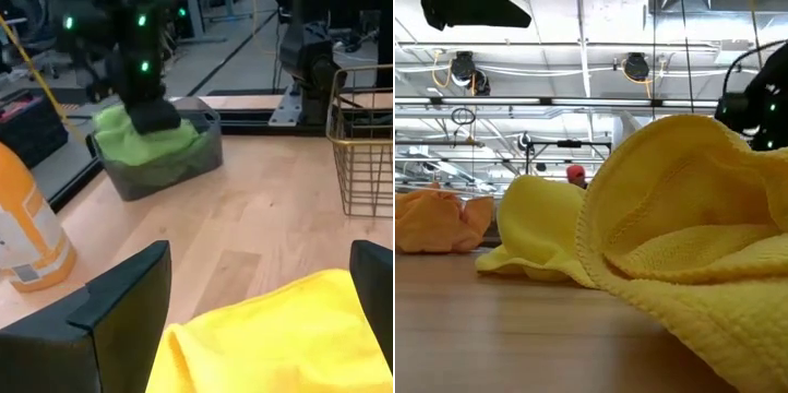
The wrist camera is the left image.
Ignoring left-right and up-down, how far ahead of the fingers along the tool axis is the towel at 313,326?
Approx. 16.7 cm
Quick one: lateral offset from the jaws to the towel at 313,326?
6.8 cm right
